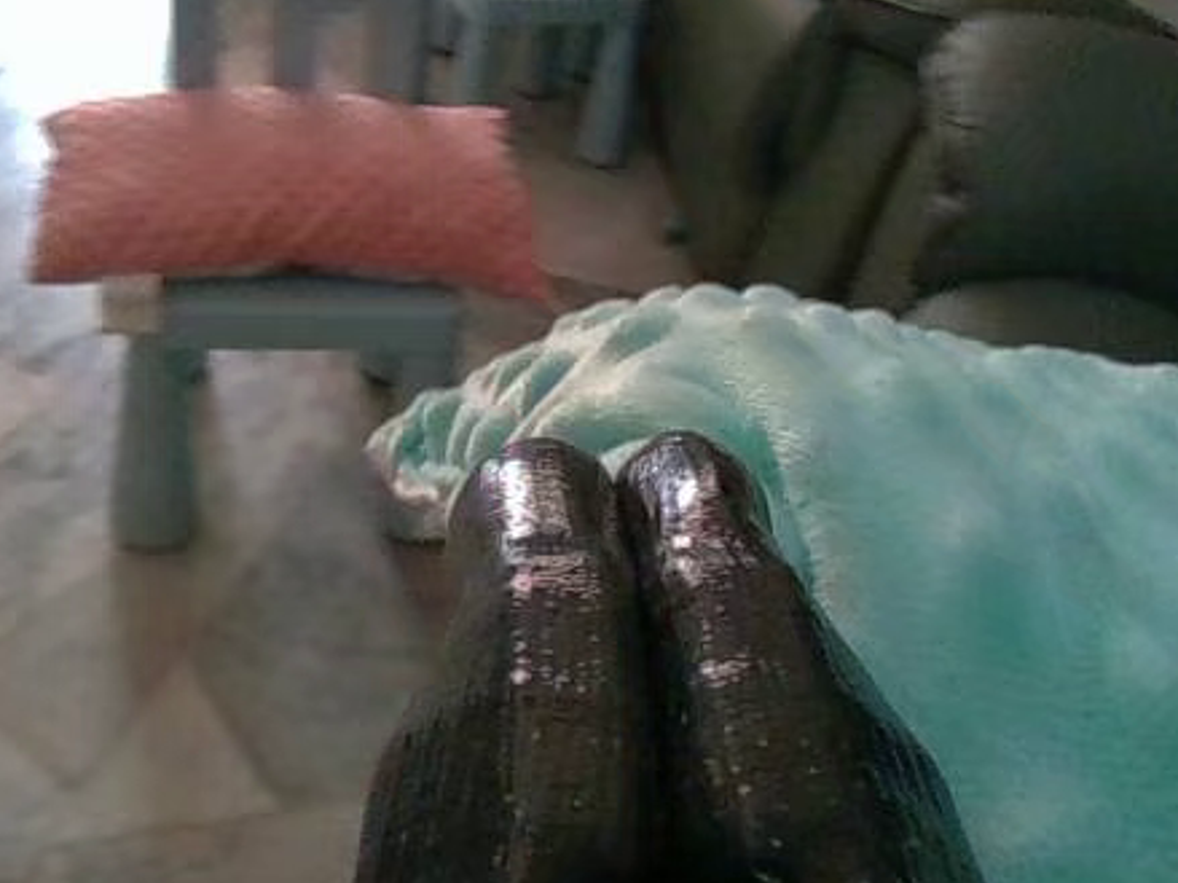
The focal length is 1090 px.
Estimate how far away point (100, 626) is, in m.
1.050
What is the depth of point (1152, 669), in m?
0.111
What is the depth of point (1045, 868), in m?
0.093
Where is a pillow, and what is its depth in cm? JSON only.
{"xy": [175, 183], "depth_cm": 94.8}
